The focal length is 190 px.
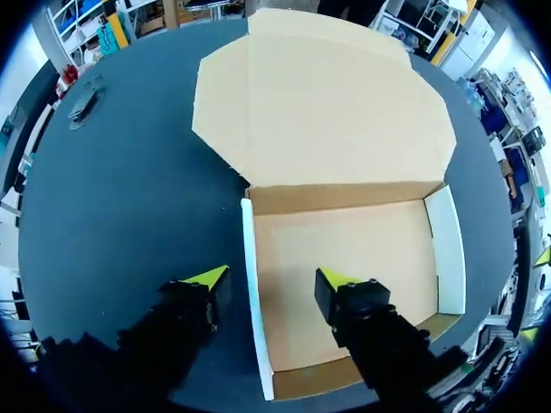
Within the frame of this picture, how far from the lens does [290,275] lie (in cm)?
13.6

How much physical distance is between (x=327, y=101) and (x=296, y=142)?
4.0 cm

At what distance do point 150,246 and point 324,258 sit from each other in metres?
0.14

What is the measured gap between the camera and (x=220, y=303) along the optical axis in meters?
0.09

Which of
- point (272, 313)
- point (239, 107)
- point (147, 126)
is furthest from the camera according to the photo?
point (147, 126)

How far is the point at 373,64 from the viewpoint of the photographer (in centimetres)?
11.9

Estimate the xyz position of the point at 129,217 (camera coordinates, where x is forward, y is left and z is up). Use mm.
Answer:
(137, 133, -11)

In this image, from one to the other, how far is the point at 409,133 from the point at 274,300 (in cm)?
17.2

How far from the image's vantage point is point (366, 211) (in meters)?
0.15

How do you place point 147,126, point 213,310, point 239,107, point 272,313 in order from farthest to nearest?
1. point 147,126
2. point 272,313
3. point 239,107
4. point 213,310

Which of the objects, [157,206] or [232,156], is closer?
[232,156]

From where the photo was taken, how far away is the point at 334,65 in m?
0.11

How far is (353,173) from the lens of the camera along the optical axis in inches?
4.61

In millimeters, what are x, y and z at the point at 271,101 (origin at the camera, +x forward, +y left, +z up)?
(108, 2, 67)

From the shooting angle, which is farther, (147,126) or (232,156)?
(147,126)

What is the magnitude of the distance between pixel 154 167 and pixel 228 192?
0.265 feet

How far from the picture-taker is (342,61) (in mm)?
115

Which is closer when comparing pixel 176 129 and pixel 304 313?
pixel 304 313

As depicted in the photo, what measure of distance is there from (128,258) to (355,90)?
23.3cm

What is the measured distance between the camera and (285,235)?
144 mm

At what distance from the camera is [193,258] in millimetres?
135

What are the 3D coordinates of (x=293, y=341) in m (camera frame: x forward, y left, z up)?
(0.121, -0.014, -0.105)

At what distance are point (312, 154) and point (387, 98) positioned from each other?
0.297ft
